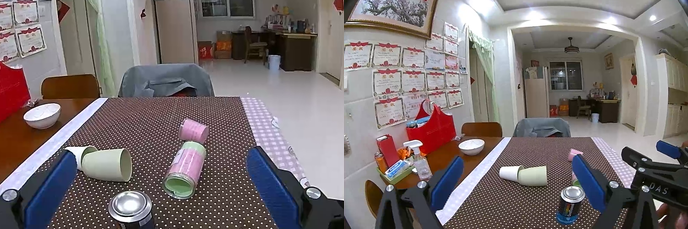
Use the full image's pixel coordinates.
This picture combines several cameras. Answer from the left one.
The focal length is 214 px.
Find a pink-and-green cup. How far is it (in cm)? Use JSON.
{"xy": [183, 169], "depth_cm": 40.2}
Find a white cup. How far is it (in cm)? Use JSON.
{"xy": [79, 152], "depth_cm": 48.0}
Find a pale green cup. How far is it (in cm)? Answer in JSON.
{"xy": [107, 165], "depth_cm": 43.7}
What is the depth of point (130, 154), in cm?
57.0
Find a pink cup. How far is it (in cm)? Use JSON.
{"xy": [194, 130], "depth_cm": 57.4}
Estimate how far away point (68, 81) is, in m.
1.203
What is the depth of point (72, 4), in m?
2.306
